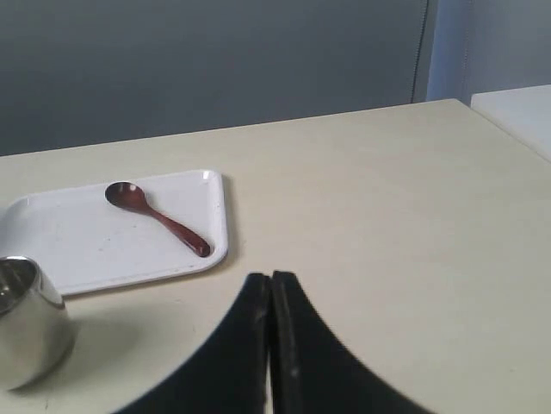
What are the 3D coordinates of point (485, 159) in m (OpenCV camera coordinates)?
(0.257, -0.037, 0.522)

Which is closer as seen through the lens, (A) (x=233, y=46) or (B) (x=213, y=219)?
(B) (x=213, y=219)

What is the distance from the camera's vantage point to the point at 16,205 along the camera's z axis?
0.516 metres

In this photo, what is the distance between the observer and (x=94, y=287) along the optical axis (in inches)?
15.05

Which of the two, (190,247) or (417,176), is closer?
(190,247)

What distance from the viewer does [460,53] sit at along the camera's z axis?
965 mm

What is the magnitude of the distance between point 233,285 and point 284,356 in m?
0.309

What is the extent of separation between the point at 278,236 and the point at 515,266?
21.3 centimetres

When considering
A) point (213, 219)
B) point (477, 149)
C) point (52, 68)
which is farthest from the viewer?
point (52, 68)

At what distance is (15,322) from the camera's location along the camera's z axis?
27.9 cm

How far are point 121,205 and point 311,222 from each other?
0.720ft

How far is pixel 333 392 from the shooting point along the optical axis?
6.4 cm

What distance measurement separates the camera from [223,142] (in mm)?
633

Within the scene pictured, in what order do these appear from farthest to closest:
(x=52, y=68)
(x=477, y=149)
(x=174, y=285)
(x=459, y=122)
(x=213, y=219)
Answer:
1. (x=52, y=68)
2. (x=459, y=122)
3. (x=477, y=149)
4. (x=213, y=219)
5. (x=174, y=285)

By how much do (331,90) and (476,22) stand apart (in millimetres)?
348

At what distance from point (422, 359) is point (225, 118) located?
72.2cm

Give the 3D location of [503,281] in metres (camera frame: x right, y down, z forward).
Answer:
(0.190, 0.076, 0.355)

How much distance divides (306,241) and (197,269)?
109 millimetres

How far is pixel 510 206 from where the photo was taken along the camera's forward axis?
43.9 centimetres

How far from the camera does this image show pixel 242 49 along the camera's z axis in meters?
0.870

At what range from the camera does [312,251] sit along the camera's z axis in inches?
16.03

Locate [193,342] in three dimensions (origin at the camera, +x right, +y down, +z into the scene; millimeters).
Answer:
(-63, 118, 330)
